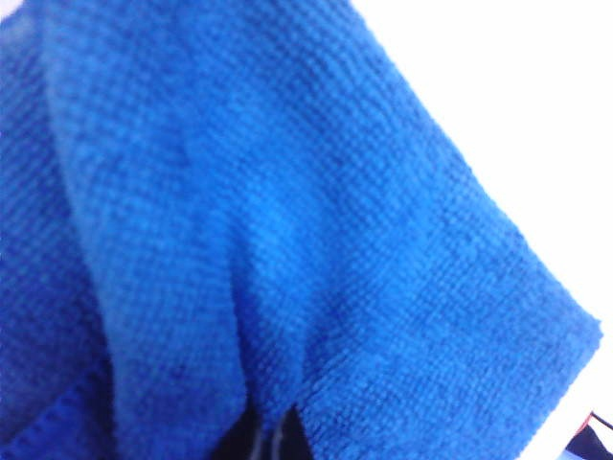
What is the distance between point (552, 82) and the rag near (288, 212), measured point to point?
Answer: Straight line: 8.1 centimetres.
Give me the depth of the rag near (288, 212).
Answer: Roughly 8.6 centimetres from the viewpoint.
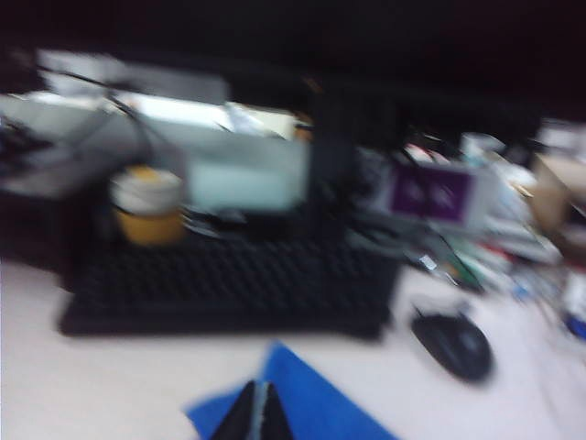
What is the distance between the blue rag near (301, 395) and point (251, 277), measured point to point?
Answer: Straight line: 16.8 centimetres.
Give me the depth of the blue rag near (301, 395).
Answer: Roughly 37.3 centimetres from the viewpoint.
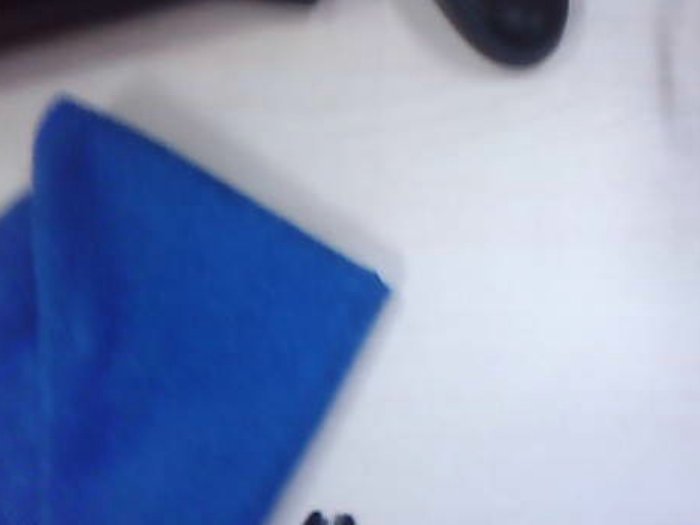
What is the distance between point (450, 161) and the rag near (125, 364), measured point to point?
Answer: Straight line: 16.5 centimetres.
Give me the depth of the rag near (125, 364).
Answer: Roughly 28.1 centimetres from the viewpoint.
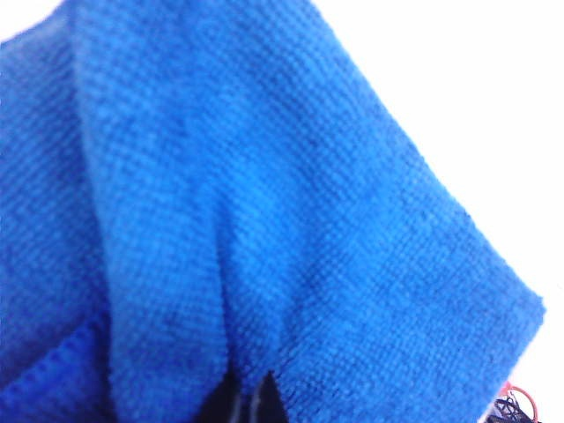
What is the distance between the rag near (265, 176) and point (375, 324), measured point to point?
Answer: Straight line: 4.6 centimetres.
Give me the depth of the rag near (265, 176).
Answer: Roughly 8.3 centimetres from the viewpoint.
